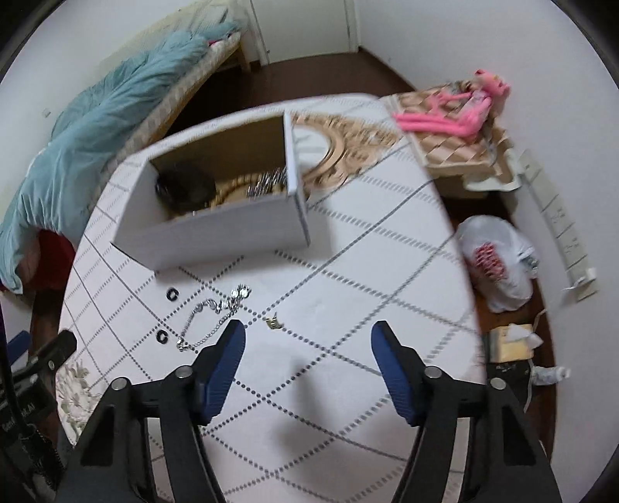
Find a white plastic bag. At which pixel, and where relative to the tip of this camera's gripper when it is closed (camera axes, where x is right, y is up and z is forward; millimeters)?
[499,263], offset (449, 35, 298)

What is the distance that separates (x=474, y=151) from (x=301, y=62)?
1.903 meters

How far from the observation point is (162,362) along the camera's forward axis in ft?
0.607

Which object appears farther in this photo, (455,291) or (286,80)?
(286,80)

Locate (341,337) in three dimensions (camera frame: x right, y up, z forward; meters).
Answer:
(0.026, -0.057, 0.176)

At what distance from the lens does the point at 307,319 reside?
186mm

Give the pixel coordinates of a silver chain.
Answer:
[211, 317]

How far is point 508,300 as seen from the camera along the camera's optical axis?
0.471 metres

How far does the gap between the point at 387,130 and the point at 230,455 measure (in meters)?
0.401

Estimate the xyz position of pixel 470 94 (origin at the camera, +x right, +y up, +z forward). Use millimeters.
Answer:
(531, 549, 492)

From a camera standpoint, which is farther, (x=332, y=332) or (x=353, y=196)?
(x=353, y=196)

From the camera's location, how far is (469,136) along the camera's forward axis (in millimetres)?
550

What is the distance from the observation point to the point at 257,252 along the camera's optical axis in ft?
0.707

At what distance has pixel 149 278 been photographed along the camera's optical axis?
0.230 meters

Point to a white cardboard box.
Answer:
(228,228)

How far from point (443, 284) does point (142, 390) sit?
213 millimetres

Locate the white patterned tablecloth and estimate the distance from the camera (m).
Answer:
(348, 271), 0.199 m

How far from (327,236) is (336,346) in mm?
97

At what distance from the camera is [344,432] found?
0.143 metres

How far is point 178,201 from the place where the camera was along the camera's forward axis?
9.78 inches

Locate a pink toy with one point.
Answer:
(457, 112)

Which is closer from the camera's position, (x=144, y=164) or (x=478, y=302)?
(x=144, y=164)
